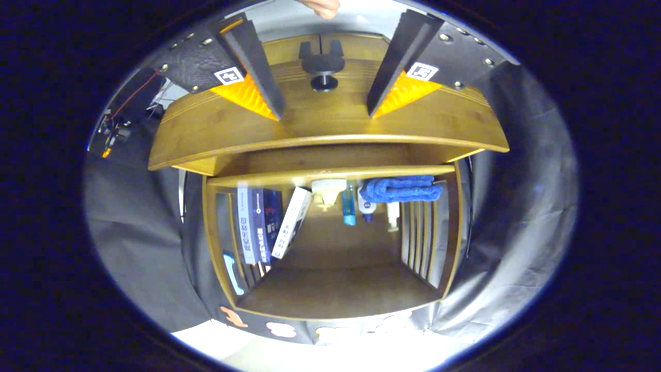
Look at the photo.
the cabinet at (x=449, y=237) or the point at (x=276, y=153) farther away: the point at (x=276, y=153)
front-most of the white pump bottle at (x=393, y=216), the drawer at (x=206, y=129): the drawer
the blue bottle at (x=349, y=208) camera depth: 0.54 m
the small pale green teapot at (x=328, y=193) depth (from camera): 0.34 m
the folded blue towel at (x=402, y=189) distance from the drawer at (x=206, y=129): 0.35 m
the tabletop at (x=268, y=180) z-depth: 0.31 m
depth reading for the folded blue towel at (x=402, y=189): 0.33 m
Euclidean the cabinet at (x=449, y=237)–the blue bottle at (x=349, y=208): 0.33 m
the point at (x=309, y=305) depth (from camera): 0.32 m
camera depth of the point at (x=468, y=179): 0.56 m
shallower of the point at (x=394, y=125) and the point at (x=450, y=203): the point at (x=394, y=125)
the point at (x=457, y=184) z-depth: 0.27 m
